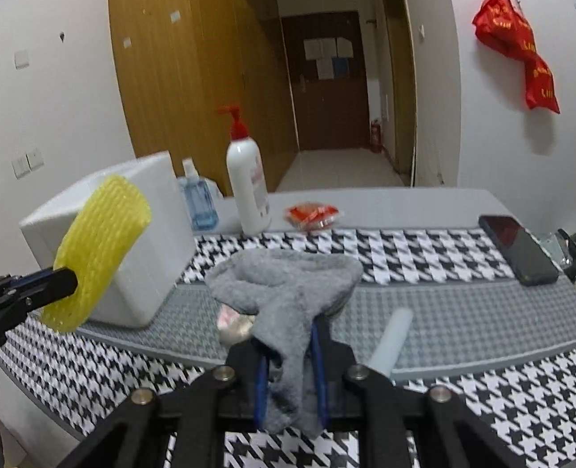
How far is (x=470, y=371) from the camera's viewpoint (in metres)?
0.18

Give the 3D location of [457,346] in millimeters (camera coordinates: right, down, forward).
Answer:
(158, 102, 203)

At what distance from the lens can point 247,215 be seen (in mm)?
408

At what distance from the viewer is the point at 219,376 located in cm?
7.2

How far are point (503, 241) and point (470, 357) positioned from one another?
21.1cm

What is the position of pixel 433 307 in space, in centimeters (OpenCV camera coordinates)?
(15.2, 7.5, 25.0)

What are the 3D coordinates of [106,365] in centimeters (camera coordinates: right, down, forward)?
(-20.7, 14.5, 23.1)

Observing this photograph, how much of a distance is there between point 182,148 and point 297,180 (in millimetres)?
1551

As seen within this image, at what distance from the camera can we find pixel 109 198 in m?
0.14

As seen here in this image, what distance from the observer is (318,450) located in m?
0.15

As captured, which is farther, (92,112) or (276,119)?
(276,119)

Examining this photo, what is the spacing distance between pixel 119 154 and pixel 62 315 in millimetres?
1618

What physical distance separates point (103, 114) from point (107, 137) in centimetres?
14.7

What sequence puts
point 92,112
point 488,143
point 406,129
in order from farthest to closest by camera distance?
1. point 406,129
2. point 92,112
3. point 488,143

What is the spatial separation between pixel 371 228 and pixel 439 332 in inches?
8.14

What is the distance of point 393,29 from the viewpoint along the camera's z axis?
6.266ft

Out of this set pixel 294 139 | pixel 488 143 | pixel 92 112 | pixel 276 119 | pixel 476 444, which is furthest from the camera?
pixel 294 139

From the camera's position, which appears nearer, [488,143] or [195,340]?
[195,340]

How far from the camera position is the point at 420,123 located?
5.541ft

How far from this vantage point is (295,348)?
9.0cm

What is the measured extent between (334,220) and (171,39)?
4.726 ft

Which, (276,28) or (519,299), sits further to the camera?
(276,28)

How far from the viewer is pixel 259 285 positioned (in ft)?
0.41
